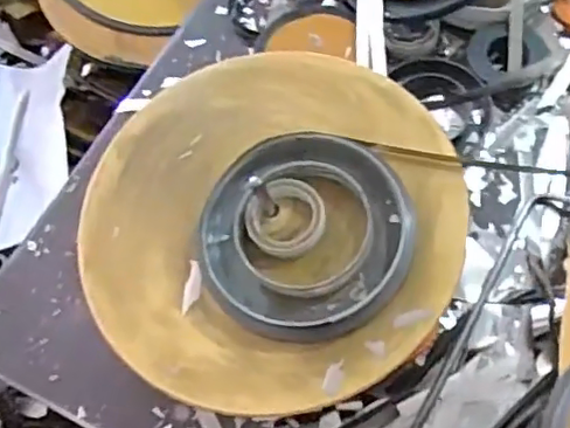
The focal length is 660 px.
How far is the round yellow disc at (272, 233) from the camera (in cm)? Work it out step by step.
Edges: (79, 233), (468, 233)
Physical span ~ 29.3 cm
Apparent span = 468 - 79 = 389 px
Depth = focal length * physical span / apparent span = 660 * 29.3 / 389 = 49.7 cm
